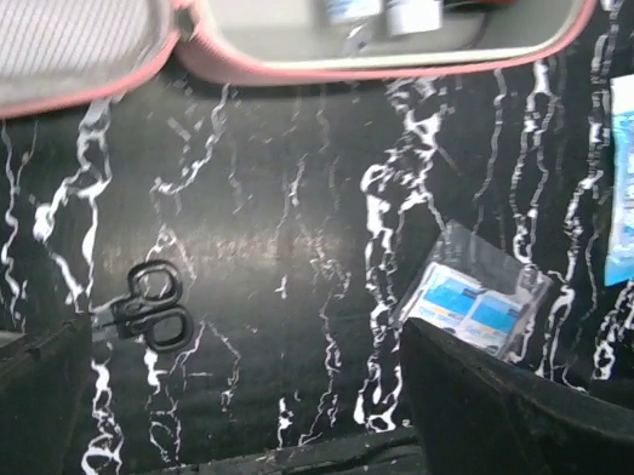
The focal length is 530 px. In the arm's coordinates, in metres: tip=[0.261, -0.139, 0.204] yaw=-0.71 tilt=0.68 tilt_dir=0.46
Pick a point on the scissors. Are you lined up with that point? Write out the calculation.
Scissors: at (133, 314)
Where the gripper would land if lowered vertically: (152, 218)
Error right in the image ~ -0.014 m
Error up in the image ~ -0.061 m
Image right, in the arm's axes = (cos(yaw), sin(yaw)) = (cos(-0.71), sin(-0.71)) = (0.758, -0.652)
Image up, in the arm's axes = (-sin(yaw), cos(yaw)) = (0.652, 0.758)
Move = error right * image right + error up * image up = -0.014 * (0.758, -0.652) + (-0.061) * (0.652, 0.758) = (-0.050, -0.037) m
Goal = tip + move = (0.261, -0.139) + (-0.050, -0.037) = (0.211, -0.176) m
Length of the move = sqrt((-0.050)**2 + (-0.037)**2) = 0.062 m
Lined up (within 0.02 m)? 0.062 >= 0.02, so no
